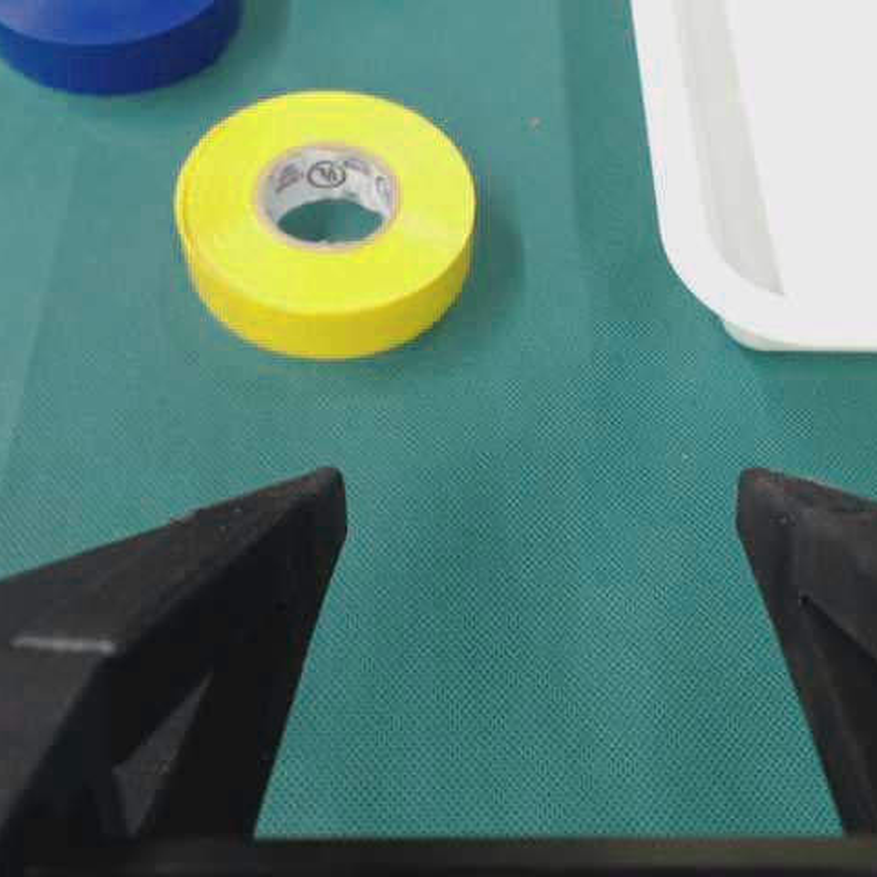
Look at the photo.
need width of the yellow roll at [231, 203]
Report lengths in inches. 2.8 inches
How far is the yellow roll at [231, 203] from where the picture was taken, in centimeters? 29.0 centimeters
